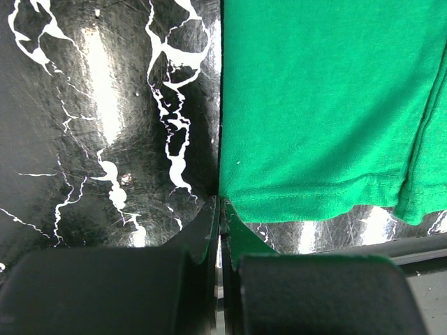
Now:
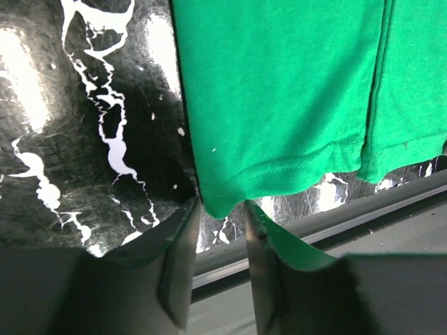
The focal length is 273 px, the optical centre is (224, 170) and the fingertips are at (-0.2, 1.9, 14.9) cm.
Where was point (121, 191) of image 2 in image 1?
[175, 201]
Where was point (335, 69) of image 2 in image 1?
[382, 100]
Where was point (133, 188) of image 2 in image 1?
[186, 200]
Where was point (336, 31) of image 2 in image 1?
[389, 62]
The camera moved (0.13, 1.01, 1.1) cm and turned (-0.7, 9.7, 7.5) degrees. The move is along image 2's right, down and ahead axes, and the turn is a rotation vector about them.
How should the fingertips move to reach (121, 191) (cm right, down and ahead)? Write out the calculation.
In image 1: (175, 201)
Lens distortion: small
Corrected for the turn = (175, 201) rotated by (0.7, -9.7, -7.5) degrees = (130, 208)
Shift in y = 208 - 191 = 17 px
Pixels from centre = 208 - 170 = 38 px
Depth = (focal length · move down - pixels from centre · move ahead) / shift = (273 · 1.01 - 38 · 1.1) / 17 = (275.73 - 41.8) / 17 = 233.93 / 17 = 13.8 cm
Right of the camera = (x - centre x) · depth / focal length = (121 - 224) · 13.8 / 273 = -5.2 cm
Down from the camera = (y - centre y) · depth / focal length = (191 - 170) · 13.8 / 273 = 1.1 cm
From the fingertips = (right, down, depth) - fingertips = (-5.2, 1.1, 13.8) - (-0.2, 1.9, 14.9) = (-5.0, -0.8, -1.1) cm
Would the fingertips close on that exact spot? no
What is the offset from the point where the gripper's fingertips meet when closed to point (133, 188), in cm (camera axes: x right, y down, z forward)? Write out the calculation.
In image 1: (186, 200)
Lens distortion: small
Corrected for the turn = (186, 200) rotated by (0.7, -9.7, -7.5) degrees = (142, 206)
Shift in y = 206 - 188 = 18 px
Pixels from centre = 206 - 170 = 36 px
Depth = (focal length · move down - pixels from centre · move ahead) / shift = (273 · 1.01 - 36 · 1.1) / 18 = (275.73 - 39.6) / 18 = 236.13 / 18 = 13.1 cm
Right of the camera = (x - centre x) · depth / focal length = (133 - 224) · 13.1 / 273 = -4.4 cm
Down from the camera = (y - centre y) · depth / focal length = (188 - 170) · 13.1 / 273 = 0.9 cm
From the fingertips = (right, down, depth) - fingertips = (-4.4, 0.9, 13.1) - (-0.2, 1.9, 14.9) = (-4.2, -1.0, -1.8) cm
Would the fingertips close on that exact spot? no
